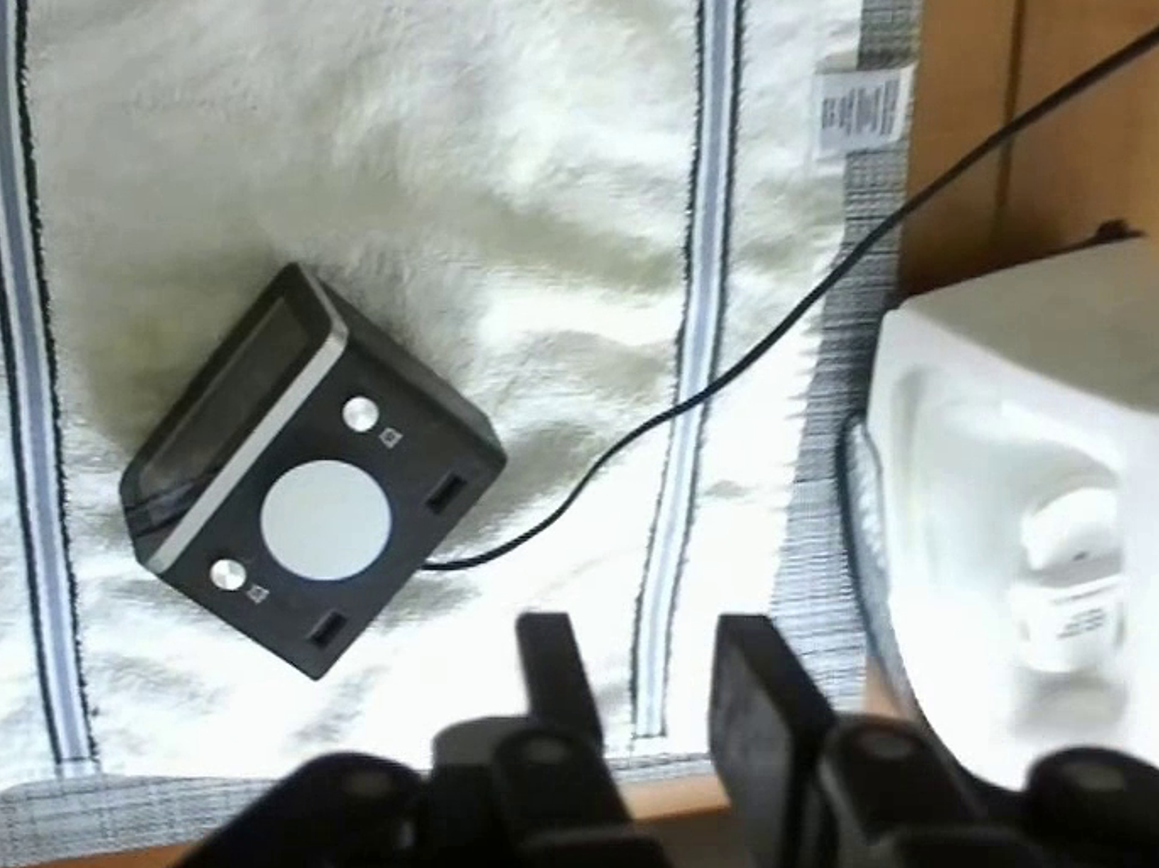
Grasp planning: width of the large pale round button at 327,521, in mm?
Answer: Approximately 41 mm.
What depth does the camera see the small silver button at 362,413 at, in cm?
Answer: About 37.3 cm.
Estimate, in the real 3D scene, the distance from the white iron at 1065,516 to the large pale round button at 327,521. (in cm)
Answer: About 25.0 cm.
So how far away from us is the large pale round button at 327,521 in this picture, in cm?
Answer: Close to 38.7 cm.
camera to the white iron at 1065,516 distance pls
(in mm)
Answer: Close to 421 mm.
